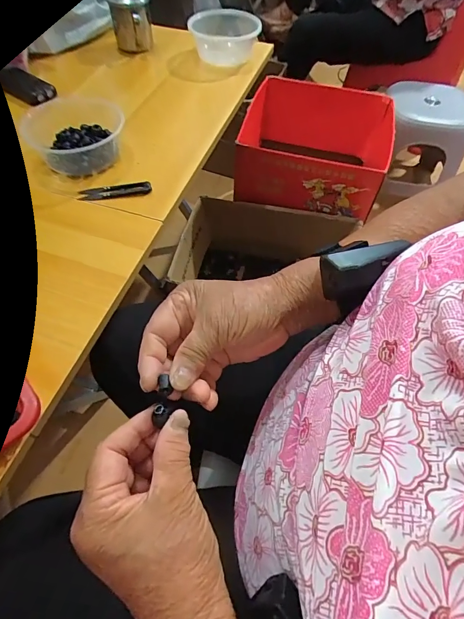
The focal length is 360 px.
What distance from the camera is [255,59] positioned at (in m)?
0.737

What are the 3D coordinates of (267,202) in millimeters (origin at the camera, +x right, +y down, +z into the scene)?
(92, -279, 930)

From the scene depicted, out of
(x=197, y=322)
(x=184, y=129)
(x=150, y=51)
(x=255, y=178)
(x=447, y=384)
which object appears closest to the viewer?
(x=447, y=384)

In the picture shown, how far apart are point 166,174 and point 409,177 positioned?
100.1 cm

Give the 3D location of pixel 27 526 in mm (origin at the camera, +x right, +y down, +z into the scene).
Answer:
(-182, 194, 319)

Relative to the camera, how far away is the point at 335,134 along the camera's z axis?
41.86 inches

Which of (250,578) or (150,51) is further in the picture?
(150,51)

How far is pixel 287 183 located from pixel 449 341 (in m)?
0.788

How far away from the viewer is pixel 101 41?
0.707 m

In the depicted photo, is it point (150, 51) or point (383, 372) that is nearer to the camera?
point (383, 372)

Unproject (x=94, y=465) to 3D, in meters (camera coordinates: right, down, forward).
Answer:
(-0.085, 0.096, 0.220)

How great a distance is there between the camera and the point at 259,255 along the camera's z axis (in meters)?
1.087

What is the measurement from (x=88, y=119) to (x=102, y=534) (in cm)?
61.5

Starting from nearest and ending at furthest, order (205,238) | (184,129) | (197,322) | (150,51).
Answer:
(197,322)
(150,51)
(184,129)
(205,238)

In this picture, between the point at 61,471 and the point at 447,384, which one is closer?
the point at 447,384

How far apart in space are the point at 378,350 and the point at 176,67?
28.29 inches

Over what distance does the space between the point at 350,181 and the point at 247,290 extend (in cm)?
68.4

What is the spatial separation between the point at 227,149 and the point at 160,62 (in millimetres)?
445

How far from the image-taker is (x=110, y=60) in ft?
2.382

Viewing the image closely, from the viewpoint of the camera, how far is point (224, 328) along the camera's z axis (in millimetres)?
253

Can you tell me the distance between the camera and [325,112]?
1015mm

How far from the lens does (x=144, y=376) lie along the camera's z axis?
24.6 centimetres

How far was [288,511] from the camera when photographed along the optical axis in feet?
0.753
